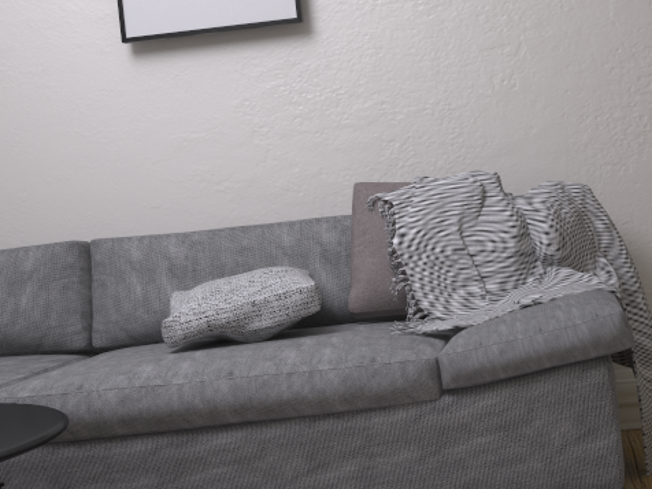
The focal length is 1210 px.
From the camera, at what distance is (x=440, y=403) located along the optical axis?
262 centimetres

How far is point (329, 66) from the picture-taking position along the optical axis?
3.79m

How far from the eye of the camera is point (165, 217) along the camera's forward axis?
12.8ft

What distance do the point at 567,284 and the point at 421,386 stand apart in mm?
642

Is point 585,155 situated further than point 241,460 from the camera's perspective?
Yes

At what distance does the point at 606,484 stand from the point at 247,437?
2.58 ft

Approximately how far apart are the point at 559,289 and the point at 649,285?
2.39 feet

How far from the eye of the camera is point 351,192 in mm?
3795

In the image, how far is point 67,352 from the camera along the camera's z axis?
3.74 m

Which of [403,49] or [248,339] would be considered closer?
[248,339]

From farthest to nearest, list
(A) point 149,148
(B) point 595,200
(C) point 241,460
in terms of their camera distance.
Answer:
(A) point 149,148
(B) point 595,200
(C) point 241,460

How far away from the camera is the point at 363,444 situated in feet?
8.69

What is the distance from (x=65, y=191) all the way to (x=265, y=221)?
663 millimetres

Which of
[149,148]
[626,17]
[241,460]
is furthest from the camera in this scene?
[149,148]

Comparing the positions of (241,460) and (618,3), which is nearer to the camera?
(241,460)

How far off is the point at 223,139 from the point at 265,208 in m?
0.26

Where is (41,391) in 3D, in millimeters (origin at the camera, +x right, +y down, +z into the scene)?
(-642, 332, 2817)

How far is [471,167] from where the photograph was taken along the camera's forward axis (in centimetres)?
372

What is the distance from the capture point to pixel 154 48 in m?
3.89

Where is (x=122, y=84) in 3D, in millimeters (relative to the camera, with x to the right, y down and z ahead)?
(-645, -511, 3919)

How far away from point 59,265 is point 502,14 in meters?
1.52

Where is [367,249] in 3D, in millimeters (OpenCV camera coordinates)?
(114, 15, 3295)

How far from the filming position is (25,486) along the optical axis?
2.80 metres
